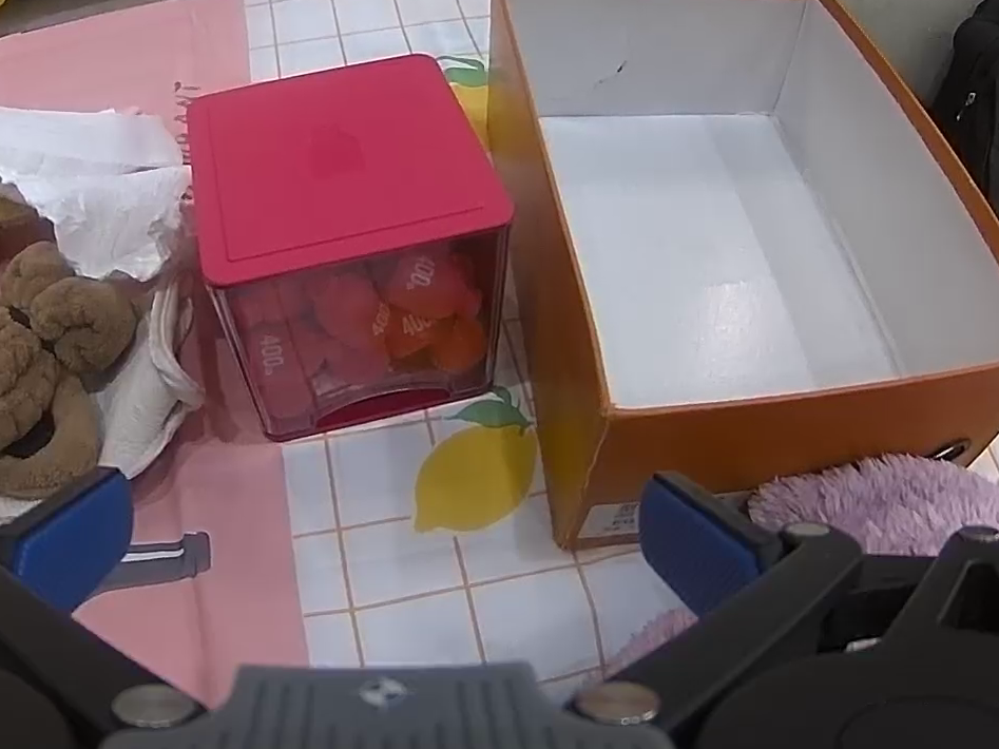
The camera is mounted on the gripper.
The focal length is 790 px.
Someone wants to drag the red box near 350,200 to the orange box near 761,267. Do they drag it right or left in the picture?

right

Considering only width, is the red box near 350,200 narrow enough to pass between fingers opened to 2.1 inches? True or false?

False

